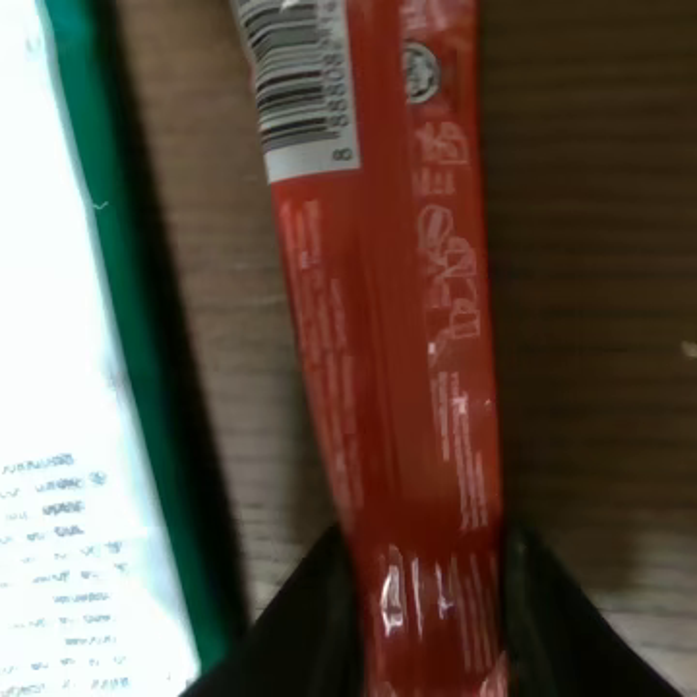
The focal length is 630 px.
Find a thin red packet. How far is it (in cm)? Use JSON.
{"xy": [363, 60], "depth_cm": 7.7}
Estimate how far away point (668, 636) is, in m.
0.10
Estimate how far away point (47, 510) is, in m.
0.09
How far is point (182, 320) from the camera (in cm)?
10.0
